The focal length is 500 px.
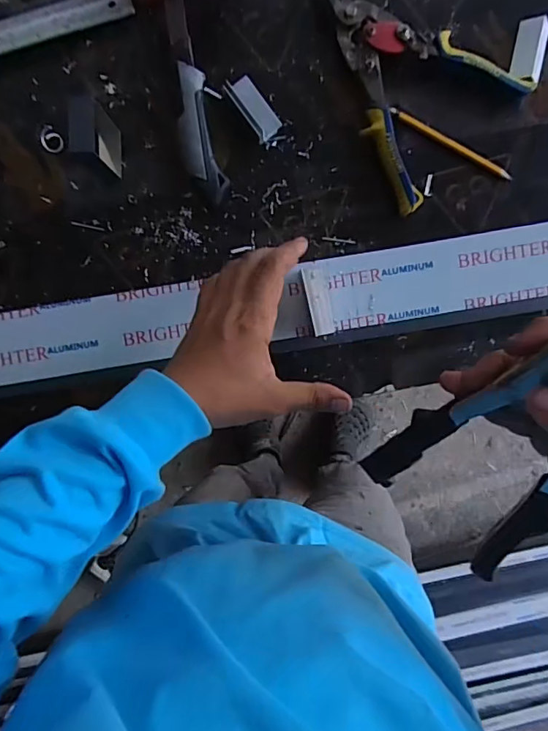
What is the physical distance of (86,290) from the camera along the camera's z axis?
1.632 feet

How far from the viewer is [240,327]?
13.44 inches

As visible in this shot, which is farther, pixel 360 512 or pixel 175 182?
pixel 360 512

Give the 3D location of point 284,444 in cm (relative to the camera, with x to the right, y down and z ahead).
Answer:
(2.6, 20.3, 126.3)

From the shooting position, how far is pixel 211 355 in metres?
0.341

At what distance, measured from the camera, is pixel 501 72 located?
1.585 ft

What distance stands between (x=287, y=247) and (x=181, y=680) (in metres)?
0.274

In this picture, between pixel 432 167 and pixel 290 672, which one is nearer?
pixel 290 672

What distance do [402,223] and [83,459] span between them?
0.376m

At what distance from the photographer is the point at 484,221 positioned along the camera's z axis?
511 mm

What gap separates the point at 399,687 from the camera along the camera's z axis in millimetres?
252

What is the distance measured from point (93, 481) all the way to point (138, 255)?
27.1cm

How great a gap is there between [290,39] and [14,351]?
1.307ft

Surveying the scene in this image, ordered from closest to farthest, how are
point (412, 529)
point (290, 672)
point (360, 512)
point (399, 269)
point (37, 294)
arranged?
point (290, 672), point (399, 269), point (37, 294), point (360, 512), point (412, 529)

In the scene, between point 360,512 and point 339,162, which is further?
point 360,512

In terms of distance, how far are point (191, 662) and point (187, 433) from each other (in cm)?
13.4

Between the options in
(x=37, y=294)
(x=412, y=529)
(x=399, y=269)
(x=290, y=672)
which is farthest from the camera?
(x=412, y=529)

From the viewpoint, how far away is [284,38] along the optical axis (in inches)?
19.53

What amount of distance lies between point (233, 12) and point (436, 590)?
3.911ft

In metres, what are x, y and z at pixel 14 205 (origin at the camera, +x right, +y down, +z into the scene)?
(-0.256, -0.158, 0.491)

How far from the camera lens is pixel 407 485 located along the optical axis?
1.296 m

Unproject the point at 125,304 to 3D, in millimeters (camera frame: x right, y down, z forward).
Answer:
(-131, -53, 436)

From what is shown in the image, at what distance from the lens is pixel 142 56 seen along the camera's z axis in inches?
19.14
